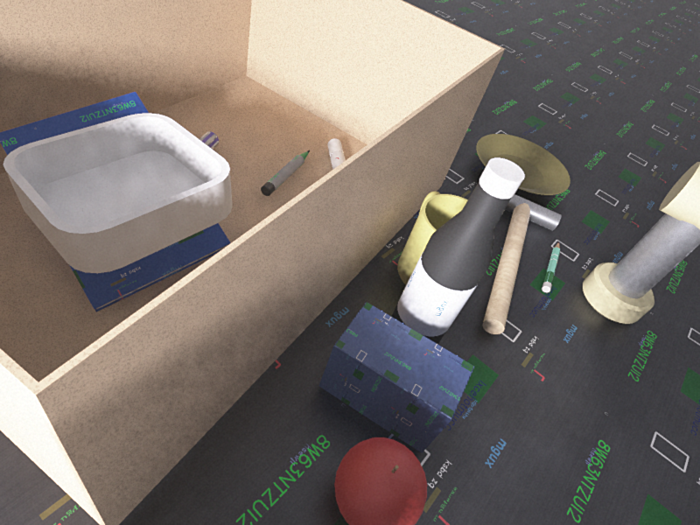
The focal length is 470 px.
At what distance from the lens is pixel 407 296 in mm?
479

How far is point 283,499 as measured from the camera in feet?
1.283

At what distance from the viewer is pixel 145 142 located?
1.674 ft

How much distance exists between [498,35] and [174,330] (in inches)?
51.85

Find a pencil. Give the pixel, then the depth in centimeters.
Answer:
[551, 269], 65.4 centimeters

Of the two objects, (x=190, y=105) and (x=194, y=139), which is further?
(x=190, y=105)

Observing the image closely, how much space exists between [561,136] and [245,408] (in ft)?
2.756

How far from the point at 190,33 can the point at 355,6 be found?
0.238 meters

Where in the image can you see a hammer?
[512,258]

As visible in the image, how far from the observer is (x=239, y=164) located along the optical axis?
663 millimetres

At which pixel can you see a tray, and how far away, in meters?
[118,186], 0.469 meters

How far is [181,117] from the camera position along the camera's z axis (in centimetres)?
70.7

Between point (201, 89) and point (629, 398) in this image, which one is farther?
point (201, 89)

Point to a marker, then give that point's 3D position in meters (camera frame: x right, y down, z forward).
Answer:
(283, 174), at (-0.090, -0.120, 0.648)

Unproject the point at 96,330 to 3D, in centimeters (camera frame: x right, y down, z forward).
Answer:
(-24.0, 6.4, 45.0)

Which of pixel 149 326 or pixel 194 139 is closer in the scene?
pixel 149 326

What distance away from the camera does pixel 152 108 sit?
693 millimetres

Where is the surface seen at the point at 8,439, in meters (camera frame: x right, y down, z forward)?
(-0.270, 0.140, 0.375)

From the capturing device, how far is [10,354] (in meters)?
0.416

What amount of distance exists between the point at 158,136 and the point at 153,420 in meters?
0.322

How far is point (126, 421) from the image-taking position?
0.272 meters
